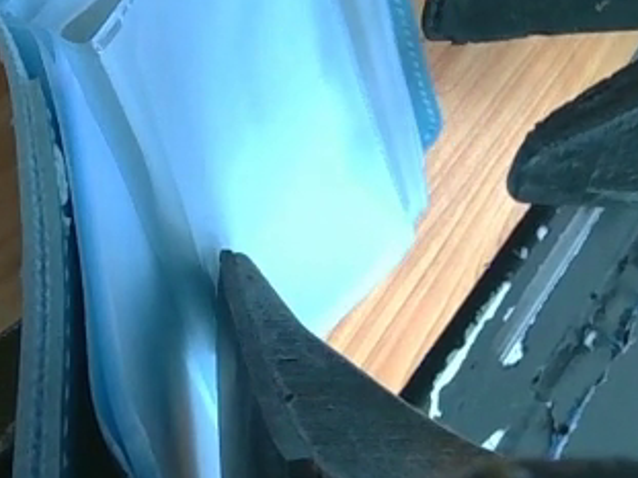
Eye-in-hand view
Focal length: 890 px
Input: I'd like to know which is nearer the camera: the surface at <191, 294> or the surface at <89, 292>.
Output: The surface at <89, 292>
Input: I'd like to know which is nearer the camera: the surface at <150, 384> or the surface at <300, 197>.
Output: The surface at <150, 384>
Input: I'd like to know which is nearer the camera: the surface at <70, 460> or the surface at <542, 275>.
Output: The surface at <70, 460>
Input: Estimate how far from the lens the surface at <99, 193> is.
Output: Approx. 0.104m
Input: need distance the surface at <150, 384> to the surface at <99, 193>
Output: Approx. 0.026m
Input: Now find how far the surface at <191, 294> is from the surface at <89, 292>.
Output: Approx. 0.032m
